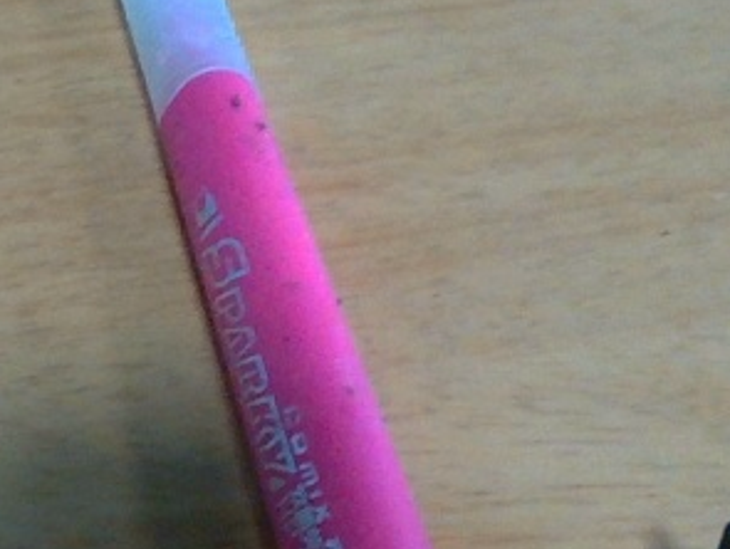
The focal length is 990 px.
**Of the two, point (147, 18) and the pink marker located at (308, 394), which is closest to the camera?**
Looking at point (147, 18) and the pink marker located at (308, 394), the camera sits closer to the pink marker located at (308, 394).

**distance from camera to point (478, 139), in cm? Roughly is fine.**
The estimated depth of point (478, 139) from the camera is 16 centimeters.

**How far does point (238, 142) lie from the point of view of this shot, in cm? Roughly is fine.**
From where the picture was taken, point (238, 142) is about 13 centimeters away.

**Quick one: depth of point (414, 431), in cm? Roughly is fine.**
In camera coordinates, point (414, 431) has a depth of 12 centimeters.

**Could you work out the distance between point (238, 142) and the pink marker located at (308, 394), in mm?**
The distance separating point (238, 142) and the pink marker located at (308, 394) is roughly 39 millimeters.

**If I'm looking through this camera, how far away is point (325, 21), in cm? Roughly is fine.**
From where the picture was taken, point (325, 21) is about 17 centimeters away.

